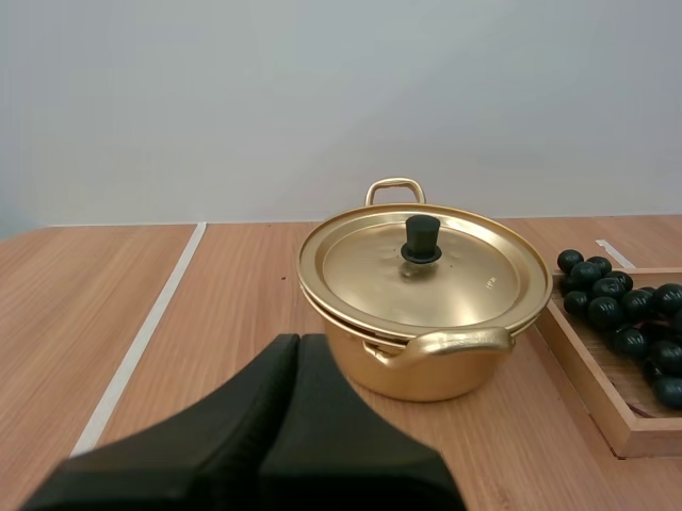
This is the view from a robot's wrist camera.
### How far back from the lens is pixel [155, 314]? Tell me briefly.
About 14 inches from the camera.

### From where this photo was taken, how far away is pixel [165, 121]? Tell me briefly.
17 inches from the camera.

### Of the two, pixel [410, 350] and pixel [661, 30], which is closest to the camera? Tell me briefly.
Pixel [410, 350], I think.

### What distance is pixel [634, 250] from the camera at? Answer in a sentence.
It's roughly 17 inches from the lens.

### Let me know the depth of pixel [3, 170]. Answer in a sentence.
It's 18 inches away.

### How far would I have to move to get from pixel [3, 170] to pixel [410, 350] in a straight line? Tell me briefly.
About 19 inches.

